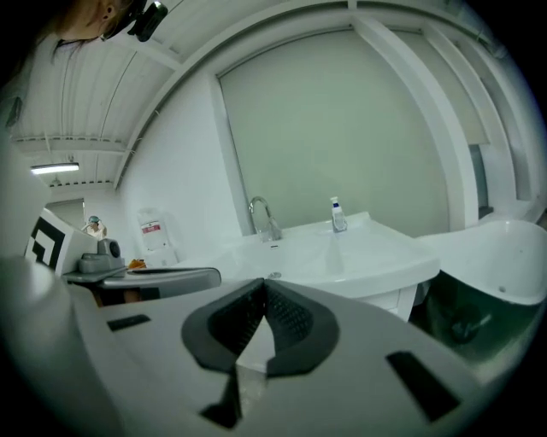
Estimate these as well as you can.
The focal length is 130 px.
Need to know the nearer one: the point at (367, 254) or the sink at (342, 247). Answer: The point at (367, 254)
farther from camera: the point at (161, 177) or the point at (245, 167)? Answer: The point at (161, 177)
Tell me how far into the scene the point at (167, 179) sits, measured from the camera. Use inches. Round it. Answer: 43 inches
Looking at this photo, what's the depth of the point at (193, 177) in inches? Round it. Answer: 37 inches
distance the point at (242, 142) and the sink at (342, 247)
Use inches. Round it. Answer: 38 inches
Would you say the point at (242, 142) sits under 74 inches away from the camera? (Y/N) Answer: Y
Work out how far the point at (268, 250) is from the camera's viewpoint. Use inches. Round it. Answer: 25 inches
